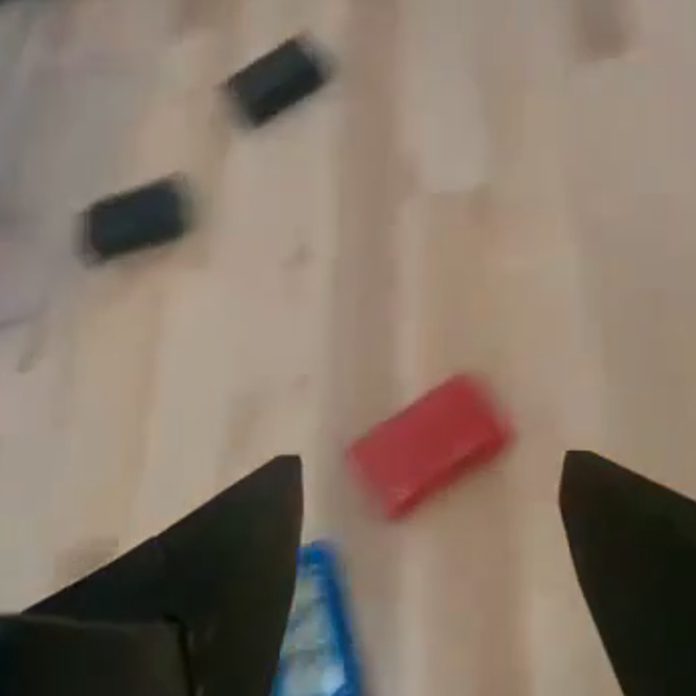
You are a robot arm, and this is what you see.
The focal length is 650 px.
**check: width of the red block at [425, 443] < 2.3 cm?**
No

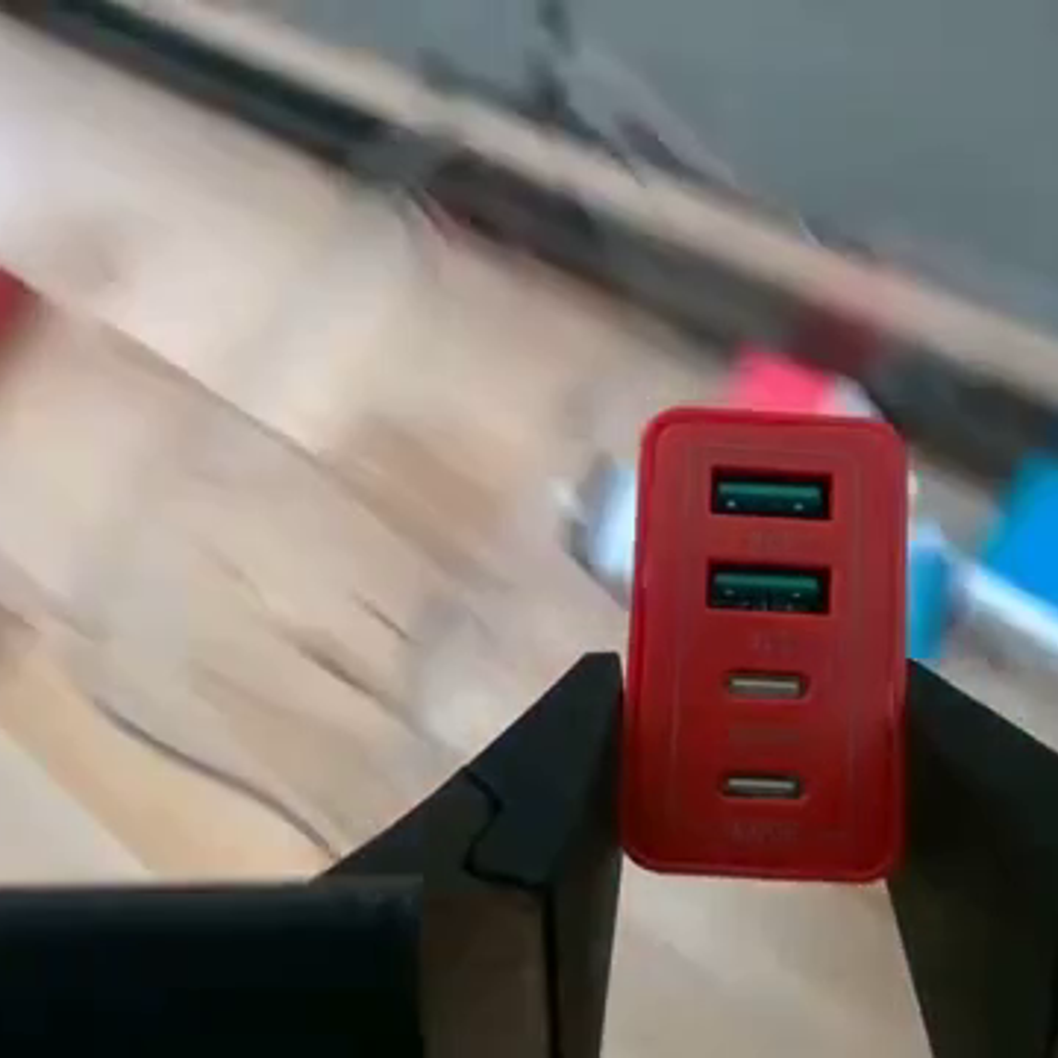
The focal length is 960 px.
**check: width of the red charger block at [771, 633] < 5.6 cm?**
Yes

